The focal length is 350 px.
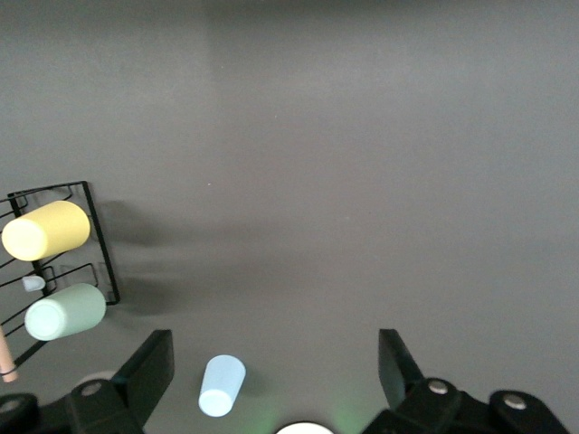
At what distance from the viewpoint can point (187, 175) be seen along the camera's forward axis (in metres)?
0.576

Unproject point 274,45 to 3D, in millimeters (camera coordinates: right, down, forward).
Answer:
(-26, -258, 519)

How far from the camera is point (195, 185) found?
1.902ft

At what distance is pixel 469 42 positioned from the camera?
1.684 ft

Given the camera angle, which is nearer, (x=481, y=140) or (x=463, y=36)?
(x=463, y=36)

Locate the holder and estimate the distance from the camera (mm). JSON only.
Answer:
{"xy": [102, 244], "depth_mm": 611}

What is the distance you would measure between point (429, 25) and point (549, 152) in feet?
0.914

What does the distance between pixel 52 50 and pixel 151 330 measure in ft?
1.628

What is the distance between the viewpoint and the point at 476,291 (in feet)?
2.044

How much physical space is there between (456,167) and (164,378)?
0.549 meters

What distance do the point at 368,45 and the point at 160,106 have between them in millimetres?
331

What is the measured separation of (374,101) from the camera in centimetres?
53.9

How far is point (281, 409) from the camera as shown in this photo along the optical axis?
0.703 meters

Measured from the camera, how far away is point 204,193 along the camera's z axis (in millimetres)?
583

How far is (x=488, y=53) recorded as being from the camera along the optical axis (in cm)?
51.7

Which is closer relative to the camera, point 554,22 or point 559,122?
point 554,22

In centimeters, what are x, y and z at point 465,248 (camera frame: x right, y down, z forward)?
(29.9, 5.2, 60.1)
